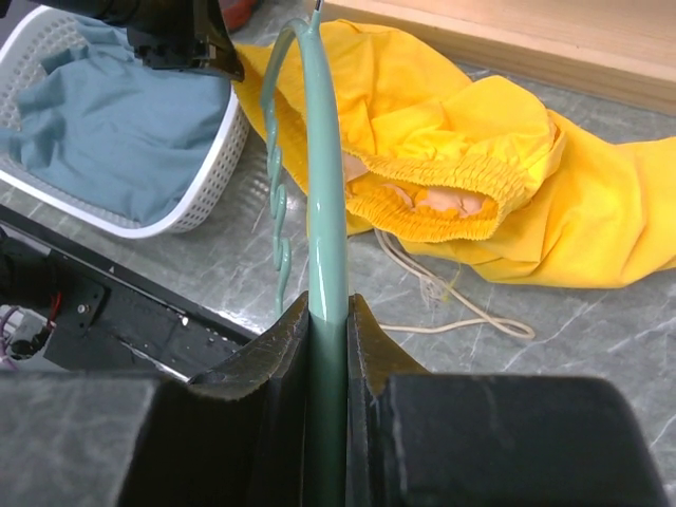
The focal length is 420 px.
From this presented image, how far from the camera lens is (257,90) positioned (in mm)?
421

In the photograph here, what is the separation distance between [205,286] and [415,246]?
0.858ft

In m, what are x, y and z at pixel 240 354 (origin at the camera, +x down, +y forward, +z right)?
(0.022, 0.090, -0.023)

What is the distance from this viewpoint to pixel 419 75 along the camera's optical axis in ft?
1.411

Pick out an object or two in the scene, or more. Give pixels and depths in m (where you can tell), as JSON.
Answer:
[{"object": "waistband", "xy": [434, 194], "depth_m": 0.414}, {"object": "hanger", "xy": [322, 180]}]

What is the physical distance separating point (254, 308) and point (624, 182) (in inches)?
15.89

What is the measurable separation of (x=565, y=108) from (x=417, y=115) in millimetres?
179

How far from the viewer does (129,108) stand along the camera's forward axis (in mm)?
539

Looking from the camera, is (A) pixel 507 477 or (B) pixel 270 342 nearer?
(A) pixel 507 477

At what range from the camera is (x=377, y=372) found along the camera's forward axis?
0.079 metres

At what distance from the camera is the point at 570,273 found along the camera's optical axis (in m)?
0.385

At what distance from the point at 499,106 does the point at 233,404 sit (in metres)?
0.427

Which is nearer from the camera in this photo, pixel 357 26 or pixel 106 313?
pixel 357 26

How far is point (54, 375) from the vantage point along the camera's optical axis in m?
0.034

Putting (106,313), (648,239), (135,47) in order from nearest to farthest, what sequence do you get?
(135,47) < (648,239) < (106,313)

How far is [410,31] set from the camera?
47.6cm

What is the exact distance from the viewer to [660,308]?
0.406 meters

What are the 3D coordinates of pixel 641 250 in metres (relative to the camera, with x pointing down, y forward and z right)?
(0.000, 0.379, 0.273)
